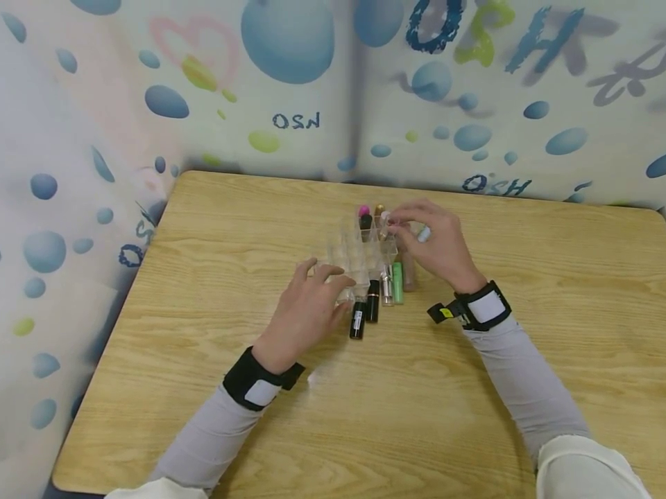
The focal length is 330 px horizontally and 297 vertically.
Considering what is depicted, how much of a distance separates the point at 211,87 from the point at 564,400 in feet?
2.22

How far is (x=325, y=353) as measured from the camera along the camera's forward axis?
0.53 m

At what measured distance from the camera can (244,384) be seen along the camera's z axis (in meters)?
0.38

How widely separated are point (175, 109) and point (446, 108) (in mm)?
446

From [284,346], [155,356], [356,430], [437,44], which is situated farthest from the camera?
[155,356]

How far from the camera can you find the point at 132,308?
0.56 meters

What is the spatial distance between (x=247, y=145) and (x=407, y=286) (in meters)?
0.41

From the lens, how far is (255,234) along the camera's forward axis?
0.62m

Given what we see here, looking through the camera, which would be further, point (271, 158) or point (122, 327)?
point (271, 158)

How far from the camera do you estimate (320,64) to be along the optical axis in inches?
17.75

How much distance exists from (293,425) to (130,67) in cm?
61.8

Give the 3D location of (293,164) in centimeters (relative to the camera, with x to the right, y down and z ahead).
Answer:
(-7.8, -18.8, 65.7)

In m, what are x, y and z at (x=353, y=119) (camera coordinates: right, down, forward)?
(0.035, -0.241, 0.549)

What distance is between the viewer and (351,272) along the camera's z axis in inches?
22.37

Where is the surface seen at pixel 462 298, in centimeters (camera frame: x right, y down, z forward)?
(17.7, 7.4, 44.2)

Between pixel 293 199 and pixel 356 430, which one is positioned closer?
pixel 356 430

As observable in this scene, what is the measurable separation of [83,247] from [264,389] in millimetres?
344

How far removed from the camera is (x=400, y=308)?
0.56 m

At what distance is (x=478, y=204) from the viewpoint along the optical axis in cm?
66.4

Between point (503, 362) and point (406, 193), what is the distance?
0.39m

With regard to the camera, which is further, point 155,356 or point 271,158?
point 271,158

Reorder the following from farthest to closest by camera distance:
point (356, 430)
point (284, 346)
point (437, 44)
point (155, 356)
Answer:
point (155, 356) > point (356, 430) > point (437, 44) > point (284, 346)

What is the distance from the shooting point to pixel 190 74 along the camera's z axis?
501mm
